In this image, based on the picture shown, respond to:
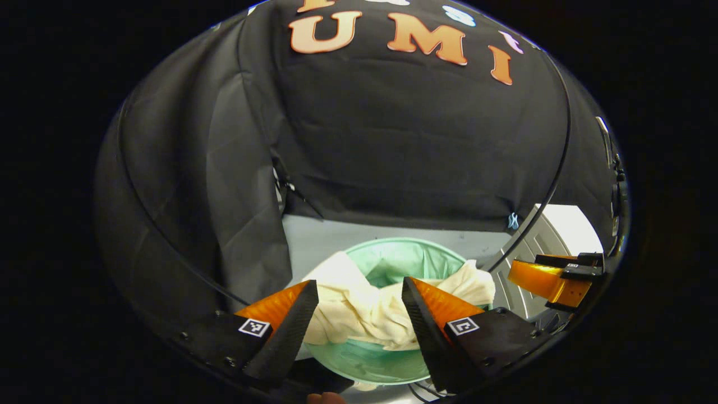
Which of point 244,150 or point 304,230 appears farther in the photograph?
point 304,230

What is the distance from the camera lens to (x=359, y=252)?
0.428 m

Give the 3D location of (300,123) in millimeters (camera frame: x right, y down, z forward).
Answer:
(-275, -433, 739)

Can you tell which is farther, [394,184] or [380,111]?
[394,184]

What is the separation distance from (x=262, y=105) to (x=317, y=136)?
0.337 meters

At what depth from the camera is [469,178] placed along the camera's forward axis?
80.3 cm

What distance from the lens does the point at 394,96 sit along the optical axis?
0.619 metres

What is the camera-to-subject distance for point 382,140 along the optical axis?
31.03 inches

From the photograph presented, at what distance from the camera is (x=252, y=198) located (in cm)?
75.1

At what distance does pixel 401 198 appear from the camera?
103.3cm

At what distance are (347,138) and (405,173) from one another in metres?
0.364

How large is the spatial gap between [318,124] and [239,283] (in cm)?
93.5

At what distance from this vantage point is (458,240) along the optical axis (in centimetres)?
100.7

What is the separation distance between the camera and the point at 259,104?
0.614 metres

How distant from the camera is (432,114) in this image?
2.171 feet

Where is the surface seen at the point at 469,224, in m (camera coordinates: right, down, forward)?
(0.704, 0.146, 0.982)

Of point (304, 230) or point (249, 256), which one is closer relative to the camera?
point (249, 256)

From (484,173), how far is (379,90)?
680 mm

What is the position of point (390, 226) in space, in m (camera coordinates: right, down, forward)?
(0.207, 0.165, 1.138)

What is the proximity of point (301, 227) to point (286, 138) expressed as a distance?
666 millimetres

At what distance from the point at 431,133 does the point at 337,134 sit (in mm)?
441

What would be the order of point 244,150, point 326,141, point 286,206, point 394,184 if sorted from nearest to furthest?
point 244,150
point 326,141
point 394,184
point 286,206

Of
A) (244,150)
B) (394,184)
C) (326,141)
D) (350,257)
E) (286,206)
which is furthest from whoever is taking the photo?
(286,206)
